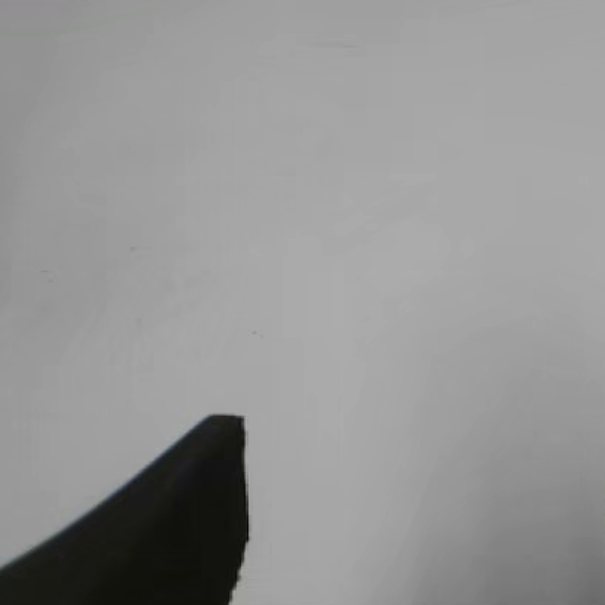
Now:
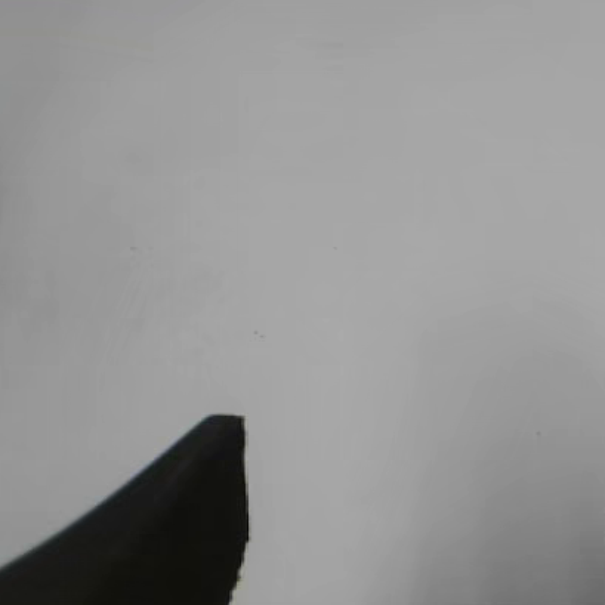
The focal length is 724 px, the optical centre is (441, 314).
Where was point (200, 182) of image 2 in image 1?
[200, 182]
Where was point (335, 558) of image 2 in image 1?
[334, 558]
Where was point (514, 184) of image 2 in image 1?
[513, 185]
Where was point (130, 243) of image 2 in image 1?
[130, 243]
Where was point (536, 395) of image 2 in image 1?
[535, 396]
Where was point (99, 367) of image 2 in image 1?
[99, 367]
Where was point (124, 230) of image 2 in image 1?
[124, 229]
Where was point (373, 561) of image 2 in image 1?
[373, 561]
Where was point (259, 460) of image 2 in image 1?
[259, 460]
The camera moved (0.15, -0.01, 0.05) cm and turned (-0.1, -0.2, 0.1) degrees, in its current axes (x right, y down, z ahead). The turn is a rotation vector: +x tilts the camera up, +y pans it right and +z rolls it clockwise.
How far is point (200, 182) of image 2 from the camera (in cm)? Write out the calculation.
Match in image 1: (200, 182)
Lens distortion: small
Corrected for the turn = (200, 182) rotated by (0.1, 0.2, -0.1) degrees = (202, 181)
Shift in x = 202 - 200 = 2 px, too small to triangulate
Estimated depth: about 47.8 cm
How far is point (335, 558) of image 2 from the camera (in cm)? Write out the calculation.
Match in image 1: (334, 558)
Lens distortion: small
Corrected for the turn = (334, 558) rotated by (0.1, 0.2, -0.1) degrees = (337, 557)
Shift in x = 337 - 335 = 2 px, too small to triangulate
Estimated depth: about 33.2 cm
